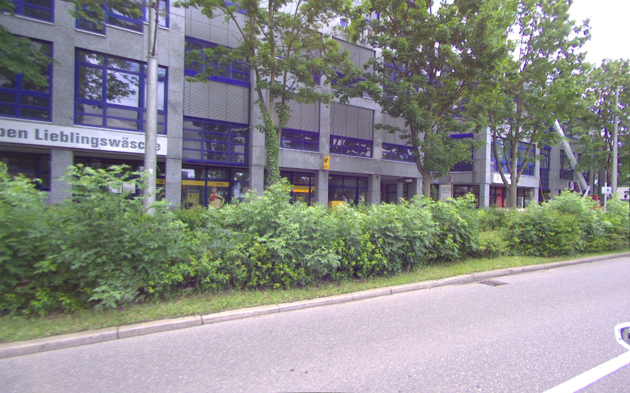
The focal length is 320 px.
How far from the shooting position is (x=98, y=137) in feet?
39.7

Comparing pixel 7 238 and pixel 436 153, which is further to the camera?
pixel 436 153

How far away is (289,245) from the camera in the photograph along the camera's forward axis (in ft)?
18.3

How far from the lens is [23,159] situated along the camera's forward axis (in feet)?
43.5

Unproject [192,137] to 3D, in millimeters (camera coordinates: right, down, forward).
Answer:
(-5659, -2669, 14670)

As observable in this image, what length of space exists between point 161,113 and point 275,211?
10.1 metres

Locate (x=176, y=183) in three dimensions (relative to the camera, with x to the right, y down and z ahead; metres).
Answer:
(-5.98, -0.63, 13.75)

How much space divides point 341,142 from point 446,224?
11045mm

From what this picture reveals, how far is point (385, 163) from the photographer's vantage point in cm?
1982

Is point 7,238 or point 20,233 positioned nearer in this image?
point 7,238

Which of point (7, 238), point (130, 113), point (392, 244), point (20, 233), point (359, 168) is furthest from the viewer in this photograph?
point (359, 168)

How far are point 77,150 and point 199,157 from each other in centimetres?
467

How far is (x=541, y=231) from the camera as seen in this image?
921 centimetres

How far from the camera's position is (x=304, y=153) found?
55.4 feet

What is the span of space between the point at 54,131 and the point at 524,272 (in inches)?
597

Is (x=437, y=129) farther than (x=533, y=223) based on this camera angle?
Yes

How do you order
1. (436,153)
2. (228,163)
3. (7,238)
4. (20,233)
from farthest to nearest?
(228,163) > (436,153) > (20,233) > (7,238)

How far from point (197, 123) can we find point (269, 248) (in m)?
11.3

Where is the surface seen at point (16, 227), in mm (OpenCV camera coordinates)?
(-3670, 338, 3944)

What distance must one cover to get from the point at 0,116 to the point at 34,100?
3.68 feet

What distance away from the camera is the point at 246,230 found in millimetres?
5905

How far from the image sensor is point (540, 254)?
9.19 m

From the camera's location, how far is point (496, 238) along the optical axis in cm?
892
